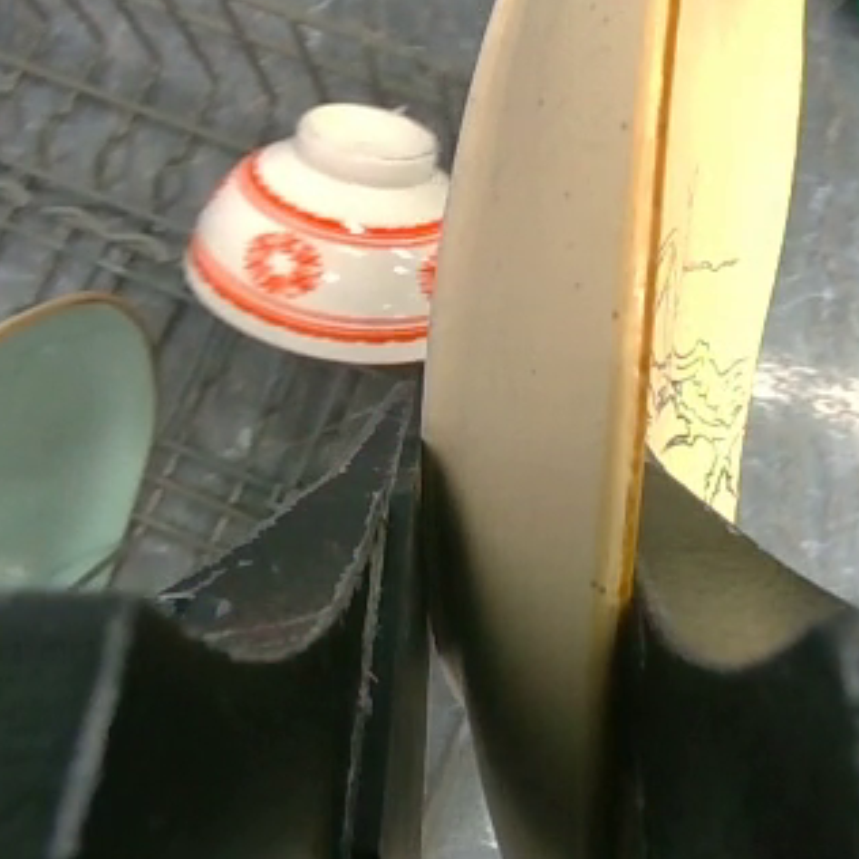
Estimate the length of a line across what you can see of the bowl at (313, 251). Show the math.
True size ≈ 9.0 cm
Opposite edges: (299, 353), (333, 105)
Size in the image = √((333 − 299)² + (353 − 105)²) = 250 px
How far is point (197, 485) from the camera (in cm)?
42.7
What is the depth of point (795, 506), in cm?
41.8
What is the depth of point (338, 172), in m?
0.359
